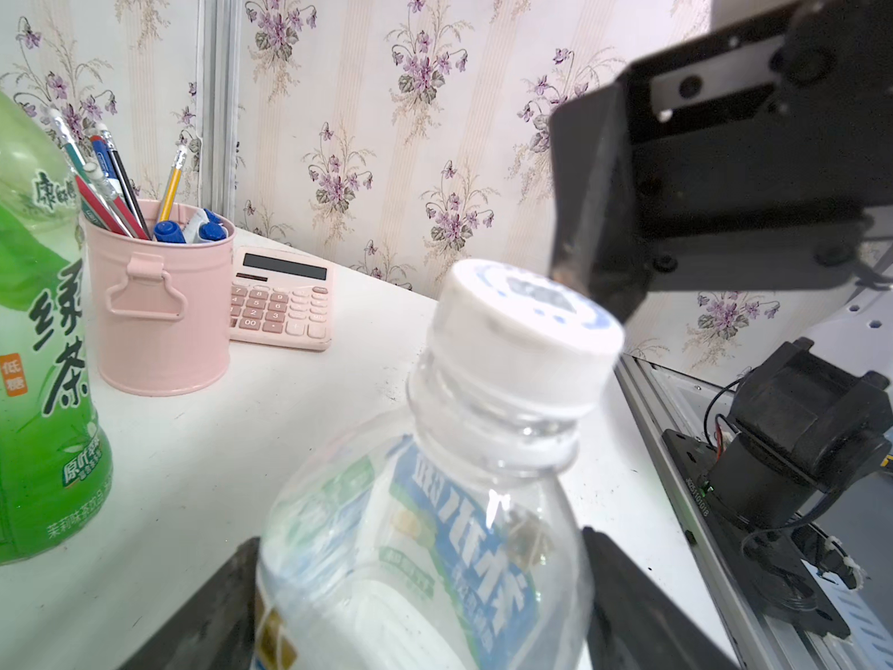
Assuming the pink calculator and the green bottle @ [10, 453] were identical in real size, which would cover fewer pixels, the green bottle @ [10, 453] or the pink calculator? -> the pink calculator
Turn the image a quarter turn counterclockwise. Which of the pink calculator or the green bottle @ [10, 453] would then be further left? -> the pink calculator
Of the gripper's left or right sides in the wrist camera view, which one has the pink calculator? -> left
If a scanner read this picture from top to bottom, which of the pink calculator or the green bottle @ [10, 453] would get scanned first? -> the pink calculator
